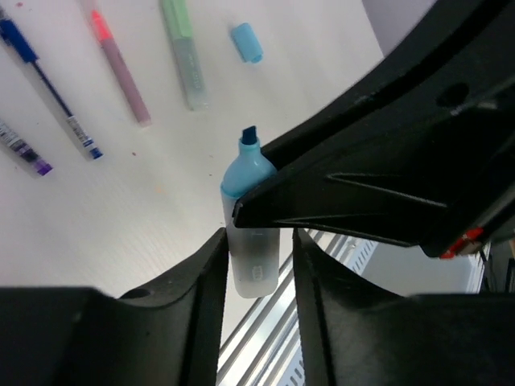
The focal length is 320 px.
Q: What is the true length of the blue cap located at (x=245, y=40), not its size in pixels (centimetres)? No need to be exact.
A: I make the blue cap located at (x=245, y=40) about 5 centimeters.
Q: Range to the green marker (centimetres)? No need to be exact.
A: 32 centimeters from the camera.
